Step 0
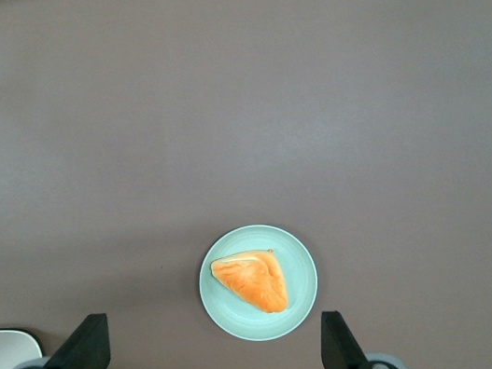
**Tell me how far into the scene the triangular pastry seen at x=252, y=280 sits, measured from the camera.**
593 mm.

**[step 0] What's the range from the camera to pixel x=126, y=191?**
628 mm.

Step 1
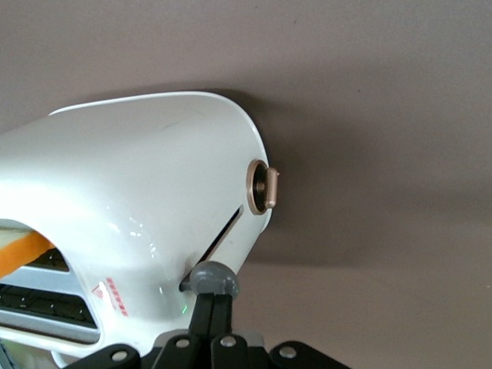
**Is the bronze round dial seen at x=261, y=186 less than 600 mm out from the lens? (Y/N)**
Y.

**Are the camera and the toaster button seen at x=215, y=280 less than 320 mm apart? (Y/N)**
Y.

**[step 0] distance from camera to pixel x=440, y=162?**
639 mm.

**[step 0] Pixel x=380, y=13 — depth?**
633 mm.

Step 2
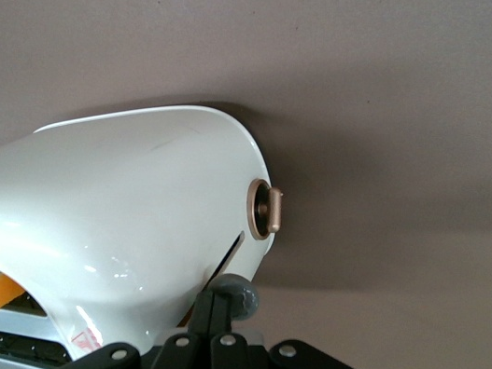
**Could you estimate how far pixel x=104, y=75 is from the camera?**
277 mm.

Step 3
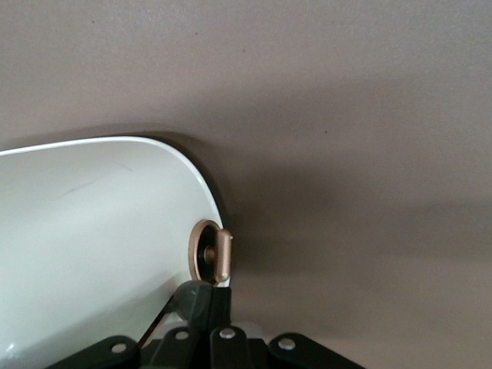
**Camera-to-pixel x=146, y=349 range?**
106 mm.

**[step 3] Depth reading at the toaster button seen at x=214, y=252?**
198 mm.

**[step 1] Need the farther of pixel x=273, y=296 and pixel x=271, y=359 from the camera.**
Pixel x=273, y=296.

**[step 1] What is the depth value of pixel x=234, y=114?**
253 mm.

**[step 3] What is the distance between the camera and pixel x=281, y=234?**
232 mm.

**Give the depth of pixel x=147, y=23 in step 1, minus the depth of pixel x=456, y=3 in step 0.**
-363 mm.

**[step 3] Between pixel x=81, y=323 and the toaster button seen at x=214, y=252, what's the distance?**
85 mm.

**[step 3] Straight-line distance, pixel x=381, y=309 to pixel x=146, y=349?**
176 mm.

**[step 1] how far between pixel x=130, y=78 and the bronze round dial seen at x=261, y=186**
150 mm.

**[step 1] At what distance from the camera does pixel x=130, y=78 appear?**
300 mm.

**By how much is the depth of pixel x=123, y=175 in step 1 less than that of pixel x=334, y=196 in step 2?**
93 mm.

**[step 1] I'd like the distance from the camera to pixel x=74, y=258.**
164 mm.

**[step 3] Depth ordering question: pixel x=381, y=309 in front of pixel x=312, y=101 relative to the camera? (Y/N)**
N.

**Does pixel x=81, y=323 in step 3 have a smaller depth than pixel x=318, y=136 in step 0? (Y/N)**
Y.

